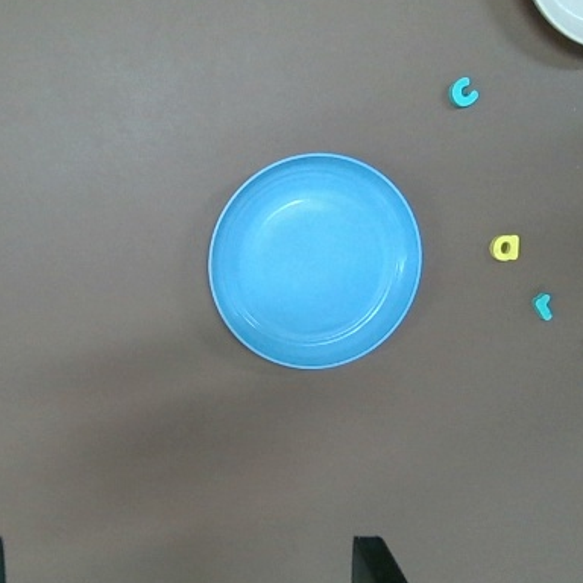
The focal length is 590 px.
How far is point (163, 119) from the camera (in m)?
0.523
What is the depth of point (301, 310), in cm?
56.4
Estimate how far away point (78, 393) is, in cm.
56.8
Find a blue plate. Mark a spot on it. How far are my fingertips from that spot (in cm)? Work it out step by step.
Where the fingertips would meet: at (180, 549), depth ≈ 16.4 cm
Blue plate: at (315, 251), depth ≈ 55.4 cm
Ahead = object depth - fingertip depth = 55.4 - 16.4 = 39.0 cm
Right of the fingertips ≈ 10.2 cm
Down from the fingertips ≈ -13.4 cm
Straight-line distance = sqrt(ahead^2 + right^2 + down^2) = sqrt(39.0^2 + 10.2^2 + (-13.4)^2) = 42.5 cm
